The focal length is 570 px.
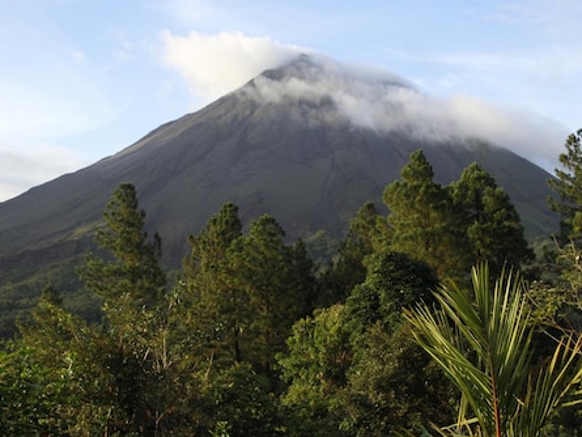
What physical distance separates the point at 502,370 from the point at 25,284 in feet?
275

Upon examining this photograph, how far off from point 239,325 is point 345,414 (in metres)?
13.5

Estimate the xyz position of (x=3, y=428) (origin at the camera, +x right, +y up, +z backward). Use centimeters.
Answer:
(-248, -181, -498)

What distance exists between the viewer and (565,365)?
3526mm

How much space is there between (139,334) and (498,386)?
19.9 ft

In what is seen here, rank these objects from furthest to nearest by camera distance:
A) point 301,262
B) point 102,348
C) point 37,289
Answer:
point 37,289, point 301,262, point 102,348

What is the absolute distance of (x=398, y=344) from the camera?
40.9 feet

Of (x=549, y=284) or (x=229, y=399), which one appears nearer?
(x=229, y=399)

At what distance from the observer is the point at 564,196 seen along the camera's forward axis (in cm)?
2903

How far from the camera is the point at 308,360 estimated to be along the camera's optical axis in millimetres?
20175

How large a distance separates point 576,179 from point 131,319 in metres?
26.3

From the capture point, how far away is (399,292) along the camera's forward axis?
1784 cm

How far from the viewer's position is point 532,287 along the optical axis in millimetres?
13471

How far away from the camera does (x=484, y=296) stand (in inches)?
131

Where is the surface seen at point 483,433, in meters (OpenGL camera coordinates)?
(1.22, -1.36, -3.61)

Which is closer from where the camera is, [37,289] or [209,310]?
[209,310]

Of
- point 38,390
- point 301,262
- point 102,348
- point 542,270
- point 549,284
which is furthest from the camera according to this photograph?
point 301,262

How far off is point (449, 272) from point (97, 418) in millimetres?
16560

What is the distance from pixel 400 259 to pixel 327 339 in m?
3.75

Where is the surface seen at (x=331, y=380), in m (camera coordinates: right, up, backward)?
(1.35, -5.38, -18.99)

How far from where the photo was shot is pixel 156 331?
857 cm

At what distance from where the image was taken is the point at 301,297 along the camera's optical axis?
27613 millimetres

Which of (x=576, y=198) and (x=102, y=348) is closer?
(x=102, y=348)
